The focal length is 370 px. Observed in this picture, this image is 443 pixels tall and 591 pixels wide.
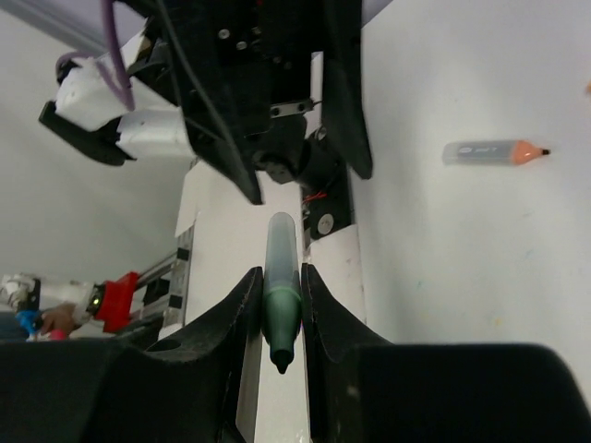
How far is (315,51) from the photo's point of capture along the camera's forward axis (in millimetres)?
237

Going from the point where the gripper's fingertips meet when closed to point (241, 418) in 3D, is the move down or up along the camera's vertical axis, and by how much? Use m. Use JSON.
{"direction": "down", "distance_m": 0.021}

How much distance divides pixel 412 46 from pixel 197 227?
0.595 metres

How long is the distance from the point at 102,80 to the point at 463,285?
42.8cm

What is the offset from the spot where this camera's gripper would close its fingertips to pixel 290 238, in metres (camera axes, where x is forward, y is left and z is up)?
(0.019, -0.002, 0.013)

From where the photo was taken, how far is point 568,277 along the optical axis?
284 millimetres

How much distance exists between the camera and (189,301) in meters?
0.770

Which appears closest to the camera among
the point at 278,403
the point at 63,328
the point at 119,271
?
the point at 278,403

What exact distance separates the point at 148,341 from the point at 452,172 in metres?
0.804

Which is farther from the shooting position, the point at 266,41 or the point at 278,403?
the point at 278,403

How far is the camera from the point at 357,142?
0.215 metres

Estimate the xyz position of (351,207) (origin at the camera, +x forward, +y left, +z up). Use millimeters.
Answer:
(494, -73, 23)

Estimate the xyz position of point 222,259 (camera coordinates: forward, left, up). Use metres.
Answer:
(0.721, 0.148, -0.070)

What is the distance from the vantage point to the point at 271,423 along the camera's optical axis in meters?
0.476

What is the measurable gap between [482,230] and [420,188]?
9.1 centimetres

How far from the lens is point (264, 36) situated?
0.221 metres

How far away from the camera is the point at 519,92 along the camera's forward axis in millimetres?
363

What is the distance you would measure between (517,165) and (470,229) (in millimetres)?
73

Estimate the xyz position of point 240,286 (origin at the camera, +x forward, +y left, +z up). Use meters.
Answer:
(0.116, 0.018, -0.020)

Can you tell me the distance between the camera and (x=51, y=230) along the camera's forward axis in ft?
3.995

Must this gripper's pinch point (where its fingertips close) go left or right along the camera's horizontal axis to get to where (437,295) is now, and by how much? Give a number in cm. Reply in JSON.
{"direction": "right", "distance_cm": 14.4}

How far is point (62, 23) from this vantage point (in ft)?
2.520

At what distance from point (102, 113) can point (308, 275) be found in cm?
41.8

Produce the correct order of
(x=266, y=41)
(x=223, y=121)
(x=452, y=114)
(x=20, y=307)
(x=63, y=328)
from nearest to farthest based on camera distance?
(x=223, y=121) < (x=266, y=41) < (x=452, y=114) < (x=20, y=307) < (x=63, y=328)

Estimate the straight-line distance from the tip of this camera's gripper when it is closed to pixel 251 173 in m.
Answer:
0.068

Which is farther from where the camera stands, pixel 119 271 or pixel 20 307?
pixel 119 271
